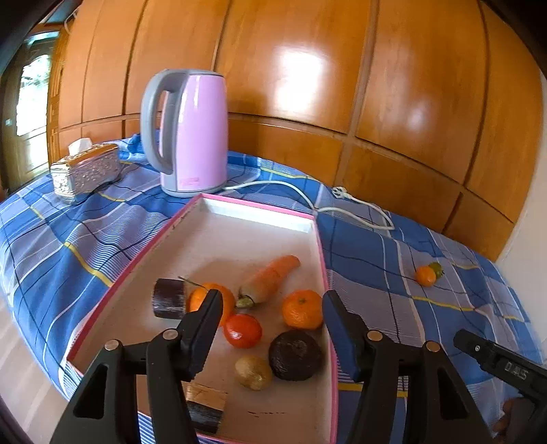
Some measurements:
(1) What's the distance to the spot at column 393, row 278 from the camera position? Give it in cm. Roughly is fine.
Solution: Approximately 28cm.
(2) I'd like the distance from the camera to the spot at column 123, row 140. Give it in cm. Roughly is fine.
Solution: 56cm, roughly.
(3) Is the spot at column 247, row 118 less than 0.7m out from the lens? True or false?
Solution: True
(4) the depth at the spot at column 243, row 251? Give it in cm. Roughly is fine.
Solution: Maybe 26cm.
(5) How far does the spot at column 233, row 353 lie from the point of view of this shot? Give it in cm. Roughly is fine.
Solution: 15cm or so.
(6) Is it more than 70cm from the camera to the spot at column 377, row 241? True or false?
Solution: False
